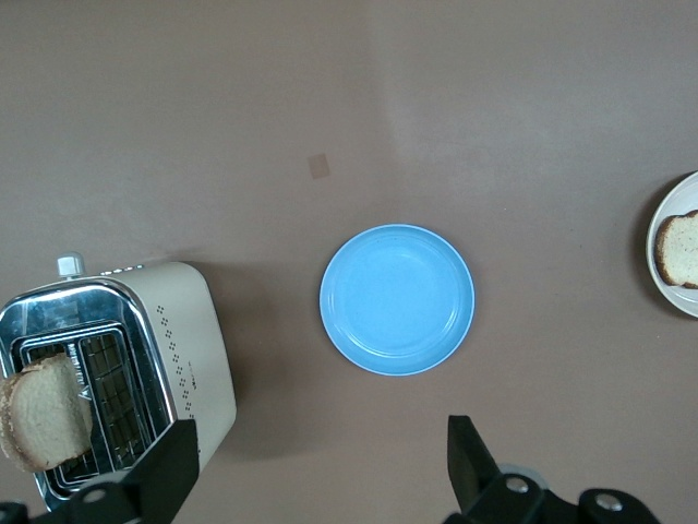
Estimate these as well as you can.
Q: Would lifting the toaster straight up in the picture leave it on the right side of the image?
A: no
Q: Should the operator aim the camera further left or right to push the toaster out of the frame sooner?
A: right
